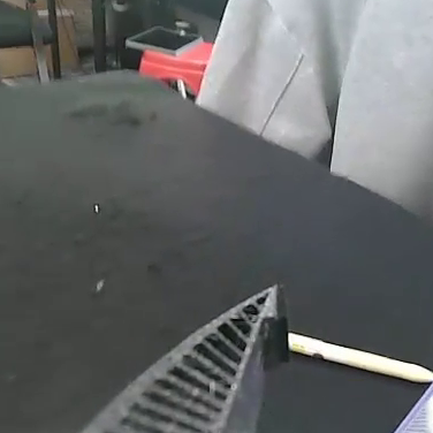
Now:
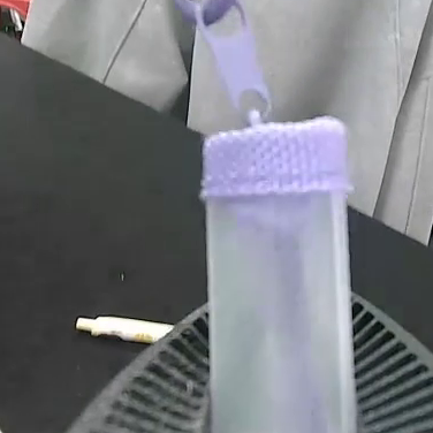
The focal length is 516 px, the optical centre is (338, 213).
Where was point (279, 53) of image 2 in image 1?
[415, 104]
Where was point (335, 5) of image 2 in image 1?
out of view
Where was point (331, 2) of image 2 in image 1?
out of view
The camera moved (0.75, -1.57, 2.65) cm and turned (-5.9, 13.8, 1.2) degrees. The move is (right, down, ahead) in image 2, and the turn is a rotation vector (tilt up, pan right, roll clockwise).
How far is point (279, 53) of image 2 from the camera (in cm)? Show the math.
Same point in image 1: (415, 104)
Lens distortion: small
Without the rotation = (415, 104) rotated by (5.9, -13.8, -1.2) degrees = (287, 47)
Shift in x = 287 - 279 = 8 px, too small to triangulate
Depth by eye ≈ 62.0 cm
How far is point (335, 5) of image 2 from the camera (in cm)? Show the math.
Same point in image 1: out of view, so can't triangulate
Depth by eye ≈ 58.8 cm
